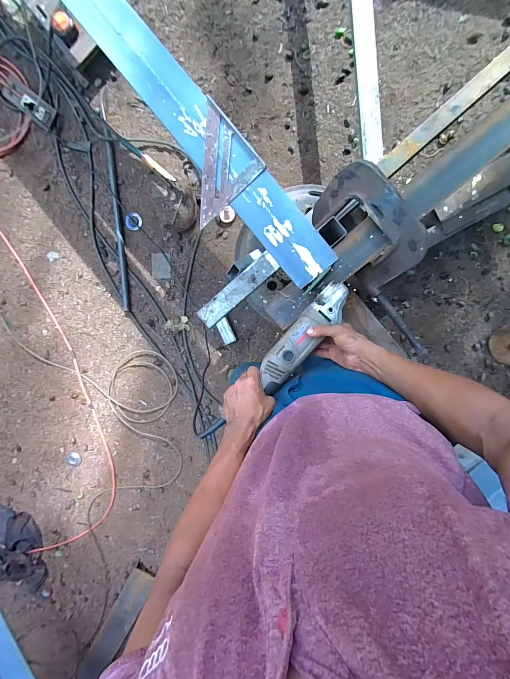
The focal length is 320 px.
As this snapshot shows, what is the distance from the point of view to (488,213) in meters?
1.136

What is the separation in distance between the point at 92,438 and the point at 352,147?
5.702 feet

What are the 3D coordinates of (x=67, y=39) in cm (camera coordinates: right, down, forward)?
(-71.7, -115.1, 121.5)

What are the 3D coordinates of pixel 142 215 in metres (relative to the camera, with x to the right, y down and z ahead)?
(-0.489, -0.538, 1.375)

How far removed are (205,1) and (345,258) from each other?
1.327 m

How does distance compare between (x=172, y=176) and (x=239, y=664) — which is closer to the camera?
(x=239, y=664)

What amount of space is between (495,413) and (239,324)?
1.106 m

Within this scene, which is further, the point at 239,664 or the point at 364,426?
the point at 364,426

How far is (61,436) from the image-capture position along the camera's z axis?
5.196ft

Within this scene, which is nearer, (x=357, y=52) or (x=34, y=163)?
(x=357, y=52)

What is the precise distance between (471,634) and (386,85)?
156.1 cm

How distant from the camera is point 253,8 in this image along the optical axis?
4.024 feet

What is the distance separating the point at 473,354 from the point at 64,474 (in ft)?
6.506

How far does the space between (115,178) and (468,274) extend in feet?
4.955

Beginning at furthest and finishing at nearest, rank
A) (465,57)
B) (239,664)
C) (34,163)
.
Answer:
(34,163), (465,57), (239,664)

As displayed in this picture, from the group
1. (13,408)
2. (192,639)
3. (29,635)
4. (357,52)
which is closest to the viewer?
(192,639)

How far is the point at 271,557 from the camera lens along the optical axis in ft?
0.706

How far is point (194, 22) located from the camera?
1.260 metres

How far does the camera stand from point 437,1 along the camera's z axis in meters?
1.156

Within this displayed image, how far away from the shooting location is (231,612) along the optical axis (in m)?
0.196

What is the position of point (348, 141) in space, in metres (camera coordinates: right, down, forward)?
(0.363, -0.767, 1.228)

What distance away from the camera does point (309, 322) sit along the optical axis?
603 mm

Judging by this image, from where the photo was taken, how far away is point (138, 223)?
138.0 centimetres
